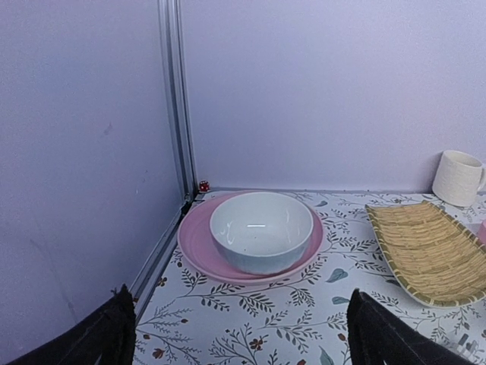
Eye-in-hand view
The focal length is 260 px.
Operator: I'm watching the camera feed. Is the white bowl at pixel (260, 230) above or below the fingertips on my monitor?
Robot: The white bowl at pixel (260, 230) appears above the fingertips in the photo.
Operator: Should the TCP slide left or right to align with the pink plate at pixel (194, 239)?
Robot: Left, I think.
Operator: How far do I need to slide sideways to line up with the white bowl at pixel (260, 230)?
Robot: 2.4 cm right, roughly.
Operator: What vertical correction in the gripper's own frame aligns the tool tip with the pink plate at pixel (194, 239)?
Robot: The TCP, moving up or down in the end effector's frame to center on the pink plate at pixel (194, 239), needs to go 12.9 cm down.
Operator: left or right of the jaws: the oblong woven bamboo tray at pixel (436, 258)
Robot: For the oblong woven bamboo tray at pixel (436, 258), it's right.
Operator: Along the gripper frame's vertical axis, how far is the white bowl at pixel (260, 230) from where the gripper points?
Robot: The up/down offset of the white bowl at pixel (260, 230) from the tool axis, in the gripper frame, is 11.1 cm down.
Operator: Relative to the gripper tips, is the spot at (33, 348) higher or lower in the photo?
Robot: In the photo, the spot at (33, 348) appears lower than the gripper tips.
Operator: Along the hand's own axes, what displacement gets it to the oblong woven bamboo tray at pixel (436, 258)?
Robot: The hand-frame displacement from the fingertips to the oblong woven bamboo tray at pixel (436, 258) is 26.6 cm right, 12.7 cm down and 13.8 cm forward.
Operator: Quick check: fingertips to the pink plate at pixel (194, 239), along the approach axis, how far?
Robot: Around 20.5 cm to go.
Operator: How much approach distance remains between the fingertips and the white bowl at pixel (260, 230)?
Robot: The white bowl at pixel (260, 230) is 20.2 cm ahead.
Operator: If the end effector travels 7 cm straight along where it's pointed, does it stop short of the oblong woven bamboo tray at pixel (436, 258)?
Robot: Yes.
